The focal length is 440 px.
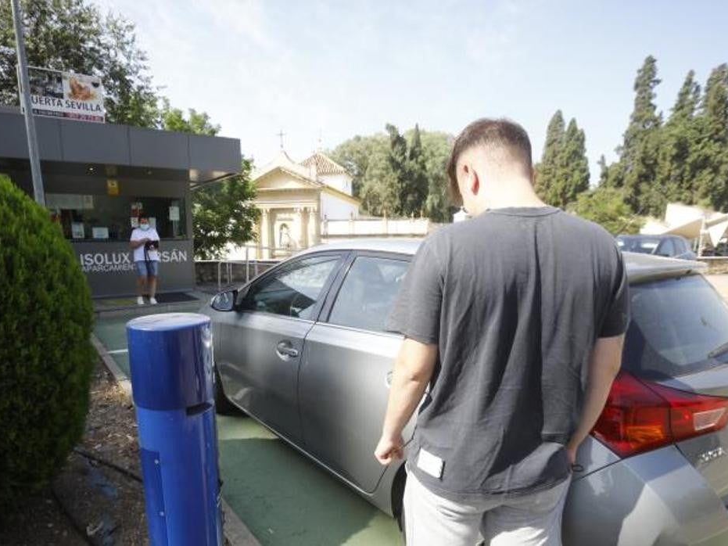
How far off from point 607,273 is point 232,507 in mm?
2455

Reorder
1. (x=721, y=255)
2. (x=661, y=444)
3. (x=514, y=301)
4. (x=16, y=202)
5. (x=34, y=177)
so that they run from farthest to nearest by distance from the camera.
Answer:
(x=721, y=255)
(x=34, y=177)
(x=16, y=202)
(x=661, y=444)
(x=514, y=301)

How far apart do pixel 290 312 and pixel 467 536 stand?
6.31ft

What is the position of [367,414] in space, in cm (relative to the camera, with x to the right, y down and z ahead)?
(1, 72, 225)

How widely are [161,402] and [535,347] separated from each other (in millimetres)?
1356

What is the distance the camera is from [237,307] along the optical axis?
352cm

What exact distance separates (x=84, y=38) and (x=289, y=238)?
22.5 m

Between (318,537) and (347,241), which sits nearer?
(318,537)

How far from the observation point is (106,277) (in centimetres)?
998

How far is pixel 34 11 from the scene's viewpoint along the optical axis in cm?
1485

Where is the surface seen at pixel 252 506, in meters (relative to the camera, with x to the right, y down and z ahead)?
(-0.69, 1.43, 2.64)

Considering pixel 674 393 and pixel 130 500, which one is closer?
pixel 674 393

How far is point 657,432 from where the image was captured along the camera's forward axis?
161cm

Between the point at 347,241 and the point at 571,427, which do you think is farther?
the point at 347,241

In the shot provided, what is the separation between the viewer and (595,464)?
157 cm

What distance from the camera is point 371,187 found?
48.7m

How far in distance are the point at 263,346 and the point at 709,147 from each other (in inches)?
1753

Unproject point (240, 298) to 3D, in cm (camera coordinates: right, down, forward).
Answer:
(-102, 21, 354)

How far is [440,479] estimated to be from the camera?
1.34 m

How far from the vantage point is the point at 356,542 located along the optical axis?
7.78 ft

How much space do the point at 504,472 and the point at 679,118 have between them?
4706 centimetres

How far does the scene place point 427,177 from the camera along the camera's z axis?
151 ft

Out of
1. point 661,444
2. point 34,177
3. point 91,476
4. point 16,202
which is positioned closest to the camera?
point 661,444
